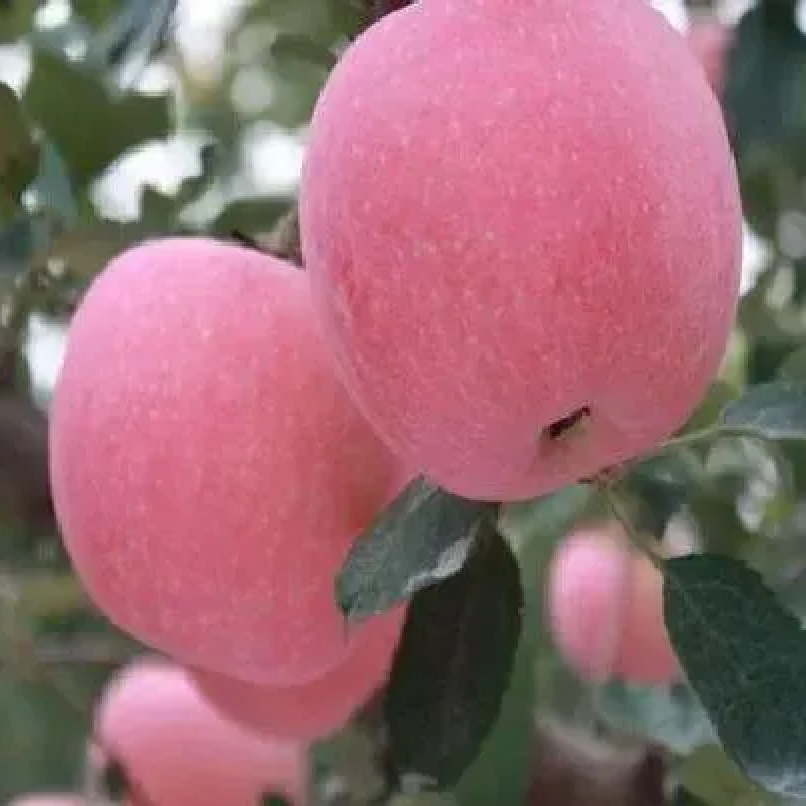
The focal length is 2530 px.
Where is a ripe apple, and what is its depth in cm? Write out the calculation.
Position in the image: (211, 463)
Edges: (163, 239), (267, 683)
Apparent span = sqrt((267 - 163)^2 + (683 - 239)^2) = 456 px
Real span: about 8.2 cm
Distance = focal length * real span / apparent span = 2530 * 8.2 / 456 = 45.5 cm
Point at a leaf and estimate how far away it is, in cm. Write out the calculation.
Position in the image: (455, 667)
Edges: (417, 779), (497, 533)
Apparent span = sqrt((497 - 417)^2 + (779 - 533)^2) = 259 px
Real span: about 4.9 cm
Distance = focal length * real span / apparent span = 2530 * 4.9 / 259 = 47.9 cm
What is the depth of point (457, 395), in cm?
38.6
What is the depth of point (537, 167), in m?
0.381
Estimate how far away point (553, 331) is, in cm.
38.3
